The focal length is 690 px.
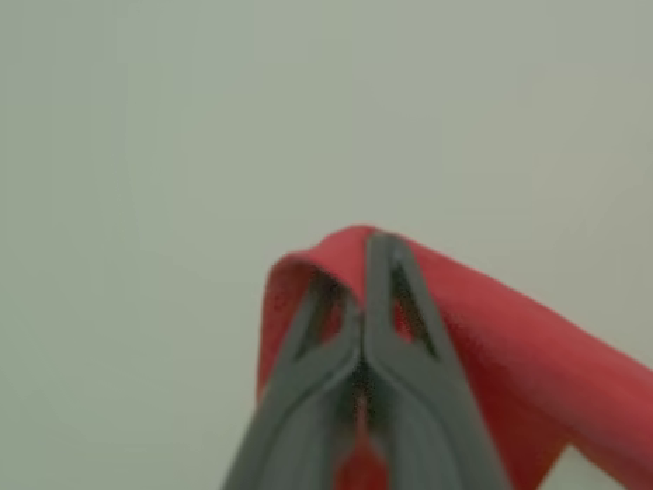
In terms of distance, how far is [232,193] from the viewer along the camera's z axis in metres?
0.385

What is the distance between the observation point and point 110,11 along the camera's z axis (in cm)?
36.1

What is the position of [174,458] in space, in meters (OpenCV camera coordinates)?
(-0.081, 0.114, 0.378)

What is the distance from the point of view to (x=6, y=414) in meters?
0.352

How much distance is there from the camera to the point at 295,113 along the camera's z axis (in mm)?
396

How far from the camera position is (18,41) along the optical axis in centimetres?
34.8

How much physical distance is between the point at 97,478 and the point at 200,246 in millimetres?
130

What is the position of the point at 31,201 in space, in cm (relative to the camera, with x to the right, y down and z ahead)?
(-15.0, -2.2, 35.3)

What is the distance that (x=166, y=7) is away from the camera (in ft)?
1.210

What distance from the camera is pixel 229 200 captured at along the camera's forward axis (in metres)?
0.385

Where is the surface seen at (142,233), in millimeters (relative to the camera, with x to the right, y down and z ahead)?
(-98, -6, 372)

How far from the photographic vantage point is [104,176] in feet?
1.192

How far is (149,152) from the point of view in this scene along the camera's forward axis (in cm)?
37.0

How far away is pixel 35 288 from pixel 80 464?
0.093 m
